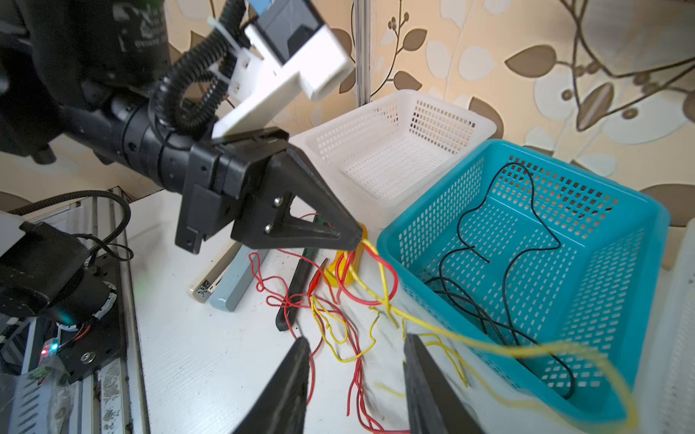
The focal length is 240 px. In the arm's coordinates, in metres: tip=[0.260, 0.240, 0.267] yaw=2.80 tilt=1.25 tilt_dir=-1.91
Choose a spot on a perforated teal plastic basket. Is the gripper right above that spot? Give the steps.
Perforated teal plastic basket: at (580, 290)
Going straight down, the gripper lands at: (356, 428)
Offset right in the picture ≈ 0.329 m
Offset up in the picture ≈ 0.140 m
Picture right, in the arm's axes = (cos(yaw), sin(yaw)) = (cos(2.80), sin(2.80)) = (-0.942, 0.335)
Picture up, in the arm's axes = (-sin(yaw), cos(yaw)) = (-0.335, -0.942)
Move = offset right × picture right + offset up × picture up = 0.329 × (-0.942, 0.335) + 0.140 × (-0.335, -0.942) = (-0.357, -0.022) m
Goal = tip + move = (0.260, 0.240) + (-0.357, -0.022) = (-0.097, 0.218) m
Distance to move = √((-0.357)² + (-0.022)²) = 0.358 m
Lined up (within 0.02 m)? 0.358 ≥ 0.02, so no
